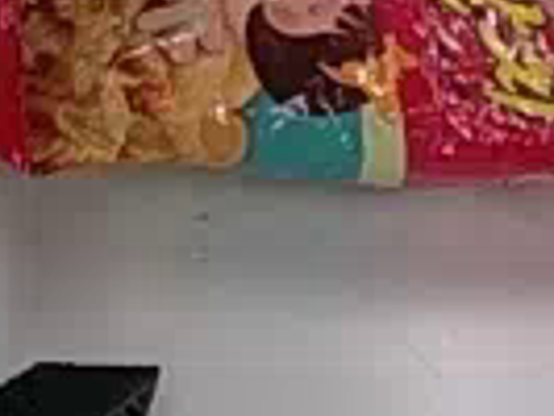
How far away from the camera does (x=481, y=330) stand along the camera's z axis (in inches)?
11.03

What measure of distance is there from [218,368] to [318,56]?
0.084 meters

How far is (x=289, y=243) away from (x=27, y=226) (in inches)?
2.80

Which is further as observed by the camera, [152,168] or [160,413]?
[152,168]

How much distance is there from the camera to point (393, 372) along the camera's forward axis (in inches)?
10.10

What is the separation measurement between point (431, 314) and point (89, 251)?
101 mm

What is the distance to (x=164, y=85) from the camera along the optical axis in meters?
0.226

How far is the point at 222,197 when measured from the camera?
0.882 ft

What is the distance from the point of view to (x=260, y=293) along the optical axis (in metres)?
0.254

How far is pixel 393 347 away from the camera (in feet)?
0.857

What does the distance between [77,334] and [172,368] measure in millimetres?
23

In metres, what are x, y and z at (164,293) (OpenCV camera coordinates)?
(-0.027, 0.021, 0.241)

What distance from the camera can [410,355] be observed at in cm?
26.2

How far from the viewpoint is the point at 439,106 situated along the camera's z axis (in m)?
0.260

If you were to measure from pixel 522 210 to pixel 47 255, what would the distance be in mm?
170

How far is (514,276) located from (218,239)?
106 millimetres

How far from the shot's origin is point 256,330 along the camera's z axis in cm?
24.6

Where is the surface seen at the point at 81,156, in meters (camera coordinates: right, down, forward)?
(-0.043, -0.012, 0.219)

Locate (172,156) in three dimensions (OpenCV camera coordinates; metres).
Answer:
(-0.024, -0.013, 0.231)
